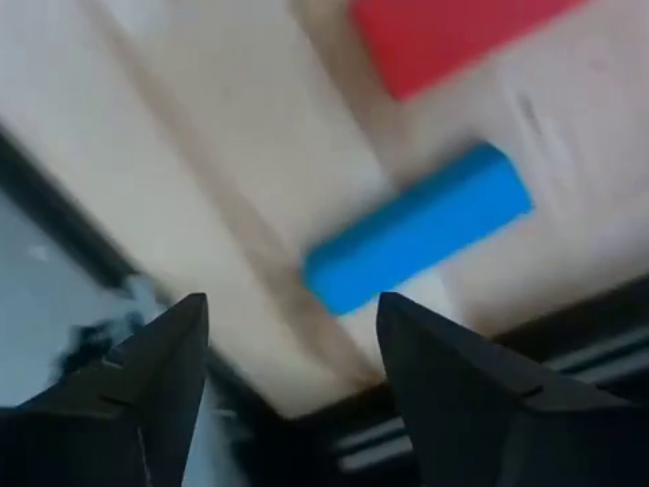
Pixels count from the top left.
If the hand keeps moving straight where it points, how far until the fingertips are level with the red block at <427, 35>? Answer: 1.3 in ahead.
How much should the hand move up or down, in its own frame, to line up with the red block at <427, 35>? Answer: You need 2.6 in up.
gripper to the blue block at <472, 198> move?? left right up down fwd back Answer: Travel 2.2 in to the right, 0.8 in up and 1.5 in forward.
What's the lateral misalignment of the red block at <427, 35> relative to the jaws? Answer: Roughly 1.3 in to the right for the red block at <427, 35>.
